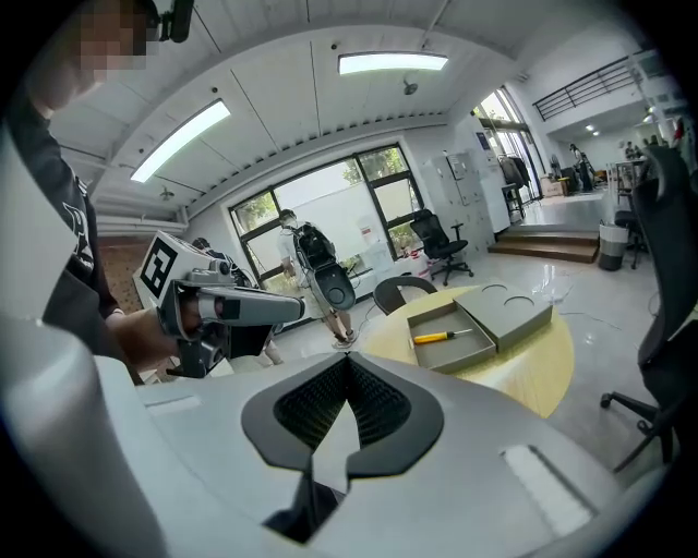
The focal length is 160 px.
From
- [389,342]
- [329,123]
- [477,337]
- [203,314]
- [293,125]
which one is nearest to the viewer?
[203,314]

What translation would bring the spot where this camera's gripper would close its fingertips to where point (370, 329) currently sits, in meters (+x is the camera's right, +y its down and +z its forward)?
(0.253, 0.632, 1.824)

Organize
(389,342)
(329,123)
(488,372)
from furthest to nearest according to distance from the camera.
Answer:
(329,123) > (389,342) > (488,372)

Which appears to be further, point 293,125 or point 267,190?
point 267,190

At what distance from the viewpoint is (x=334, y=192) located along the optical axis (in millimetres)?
2816

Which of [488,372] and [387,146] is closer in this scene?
[488,372]

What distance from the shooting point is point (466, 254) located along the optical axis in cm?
246.9

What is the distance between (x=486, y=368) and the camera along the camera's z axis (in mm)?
266

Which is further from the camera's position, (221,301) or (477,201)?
(477,201)

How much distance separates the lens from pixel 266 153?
2.116 metres

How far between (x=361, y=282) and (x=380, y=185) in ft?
6.065

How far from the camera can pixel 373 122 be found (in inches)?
90.07

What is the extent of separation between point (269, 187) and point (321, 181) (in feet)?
3.119

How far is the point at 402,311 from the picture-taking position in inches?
25.91

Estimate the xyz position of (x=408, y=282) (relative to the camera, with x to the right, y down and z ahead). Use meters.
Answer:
(0.475, 0.077, 1.295)

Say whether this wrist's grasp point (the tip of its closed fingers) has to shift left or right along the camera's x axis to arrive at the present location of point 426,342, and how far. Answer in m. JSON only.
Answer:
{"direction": "right", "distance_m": 0.229}

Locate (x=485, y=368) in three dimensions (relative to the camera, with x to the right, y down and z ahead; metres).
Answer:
(0.295, 0.208, 0.268)

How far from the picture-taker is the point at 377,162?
2791mm

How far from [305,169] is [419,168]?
6.703 ft

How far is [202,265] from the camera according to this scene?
15.9 centimetres

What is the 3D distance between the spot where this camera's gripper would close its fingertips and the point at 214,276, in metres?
0.169

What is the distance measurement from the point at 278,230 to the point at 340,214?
117.6cm

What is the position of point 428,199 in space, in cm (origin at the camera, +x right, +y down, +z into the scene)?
(145.8, -137.2, 276.6)

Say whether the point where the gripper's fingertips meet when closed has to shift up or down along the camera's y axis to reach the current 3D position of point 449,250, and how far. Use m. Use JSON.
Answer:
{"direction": "up", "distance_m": 0.379}

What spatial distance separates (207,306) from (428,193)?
3305 millimetres

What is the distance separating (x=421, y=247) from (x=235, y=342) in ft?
10.722

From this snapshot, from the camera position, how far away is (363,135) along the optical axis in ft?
7.676
